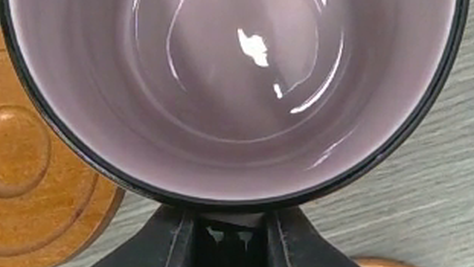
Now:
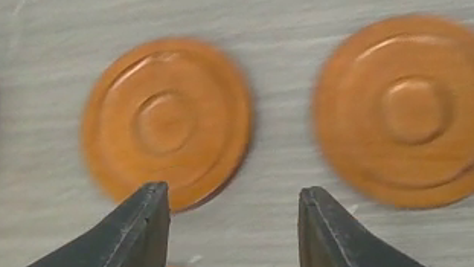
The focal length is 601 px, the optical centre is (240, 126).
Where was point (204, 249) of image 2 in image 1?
out of view
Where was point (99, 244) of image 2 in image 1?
on the gripper
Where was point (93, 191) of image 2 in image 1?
out of view
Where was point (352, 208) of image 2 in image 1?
out of view
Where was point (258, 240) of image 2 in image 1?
out of view
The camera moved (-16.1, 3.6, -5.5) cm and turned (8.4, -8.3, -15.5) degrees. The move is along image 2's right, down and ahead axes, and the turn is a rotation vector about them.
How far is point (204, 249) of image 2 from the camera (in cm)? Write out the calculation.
In image 1: out of view, so can't triangulate
Estimated depth ~ 34.0 cm
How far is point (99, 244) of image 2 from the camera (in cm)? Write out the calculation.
In image 1: it moves with the camera, so can't triangulate
Estimated depth ~ 10.1 cm
